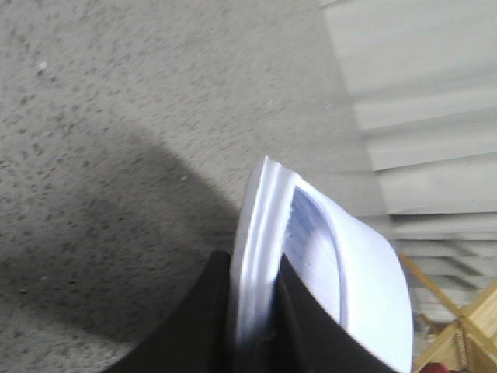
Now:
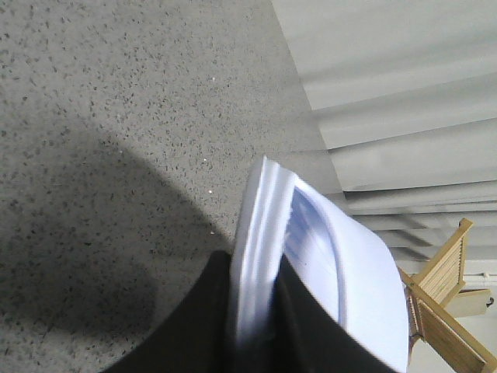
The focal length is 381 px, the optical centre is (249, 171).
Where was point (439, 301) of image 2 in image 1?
[489, 335]
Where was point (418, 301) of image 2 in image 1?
[468, 335]
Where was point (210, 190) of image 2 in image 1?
hidden
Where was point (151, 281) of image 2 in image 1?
hidden
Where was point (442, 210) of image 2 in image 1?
[496, 238]
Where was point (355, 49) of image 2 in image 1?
[410, 70]
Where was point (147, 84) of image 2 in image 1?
[210, 110]
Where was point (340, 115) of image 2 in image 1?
[391, 136]
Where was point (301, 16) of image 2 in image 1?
[356, 37]
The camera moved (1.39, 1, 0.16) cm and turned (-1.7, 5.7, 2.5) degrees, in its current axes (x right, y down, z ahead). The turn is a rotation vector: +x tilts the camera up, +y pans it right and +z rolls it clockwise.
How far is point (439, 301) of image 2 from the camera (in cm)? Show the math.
Same point in image 1: (489, 335)
Lens distortion: small
Corrected for the turn = (489, 335) rotated by (1.7, -5.7, -2.5) degrees = (443, 304)
Disparity in x = 443 - 439 = 4 px, too small to triangulate
Depth by eye ~ 122.1 cm
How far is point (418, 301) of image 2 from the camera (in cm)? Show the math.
Same point in image 1: (468, 335)
Lens distortion: small
Corrected for the turn = (468, 335) rotated by (1.7, -5.7, -2.5) degrees = (424, 306)
Disparity in x = 424 - 418 = 6 px, too small to triangulate
Depth by eye ~ 90.3 cm
